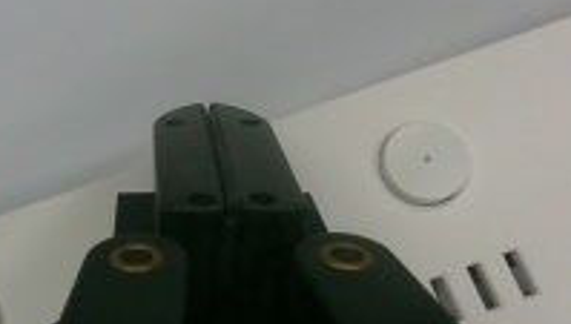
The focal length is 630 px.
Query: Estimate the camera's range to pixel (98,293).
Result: 6.6 cm.
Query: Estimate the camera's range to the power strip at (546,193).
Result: 11.9 cm.
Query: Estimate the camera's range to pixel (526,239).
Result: 11.6 cm.
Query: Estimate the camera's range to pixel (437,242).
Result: 11.4 cm.
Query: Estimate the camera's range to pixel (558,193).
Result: 11.9 cm.
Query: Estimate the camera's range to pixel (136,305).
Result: 6.5 cm.
